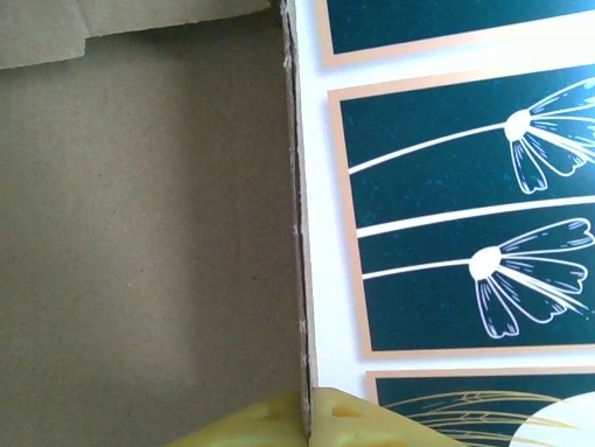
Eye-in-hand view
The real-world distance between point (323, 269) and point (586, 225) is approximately two hundred seventy-seven millimetres.
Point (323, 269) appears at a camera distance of five hundred thirty-four millimetres.
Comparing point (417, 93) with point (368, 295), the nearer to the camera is point (417, 93).
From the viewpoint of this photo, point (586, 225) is four hundred sixty-nine millimetres away.
